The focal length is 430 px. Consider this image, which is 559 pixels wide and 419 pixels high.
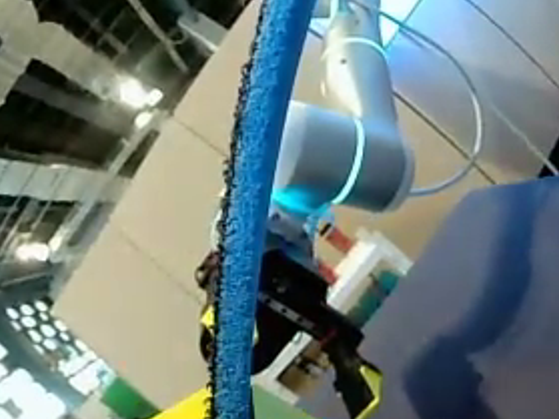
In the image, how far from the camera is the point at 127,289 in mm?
2470

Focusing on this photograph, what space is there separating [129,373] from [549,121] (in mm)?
3077

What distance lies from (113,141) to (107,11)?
281.7cm

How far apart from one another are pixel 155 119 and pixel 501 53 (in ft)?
23.290

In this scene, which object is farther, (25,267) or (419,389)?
(25,267)

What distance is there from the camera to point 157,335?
2.476m

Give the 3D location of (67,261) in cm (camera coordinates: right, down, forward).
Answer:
(-451.9, 109.8, 820.6)

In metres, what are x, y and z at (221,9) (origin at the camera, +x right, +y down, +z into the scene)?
(-1.130, -4.212, 8.131)

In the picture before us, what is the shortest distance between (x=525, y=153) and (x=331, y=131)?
7.198 feet

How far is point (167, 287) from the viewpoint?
7.997 feet

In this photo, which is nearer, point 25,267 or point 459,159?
point 459,159

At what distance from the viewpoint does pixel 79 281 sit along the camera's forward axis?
250.5cm

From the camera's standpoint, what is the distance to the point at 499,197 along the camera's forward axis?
2.563ft

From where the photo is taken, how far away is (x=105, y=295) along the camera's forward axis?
2.490 meters

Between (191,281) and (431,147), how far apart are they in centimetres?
154.2

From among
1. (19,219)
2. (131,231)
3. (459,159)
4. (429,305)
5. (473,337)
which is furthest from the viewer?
(19,219)

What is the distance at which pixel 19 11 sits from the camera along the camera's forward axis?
449.2 cm

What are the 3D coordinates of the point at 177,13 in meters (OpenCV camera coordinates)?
(-1.817, -3.677, 7.125)

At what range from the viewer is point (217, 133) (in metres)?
2.251

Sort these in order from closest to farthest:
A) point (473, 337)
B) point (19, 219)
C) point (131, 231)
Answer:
point (473, 337) → point (131, 231) → point (19, 219)

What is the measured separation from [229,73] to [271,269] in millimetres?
2041

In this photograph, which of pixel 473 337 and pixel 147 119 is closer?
pixel 473 337

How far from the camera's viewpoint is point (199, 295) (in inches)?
95.25
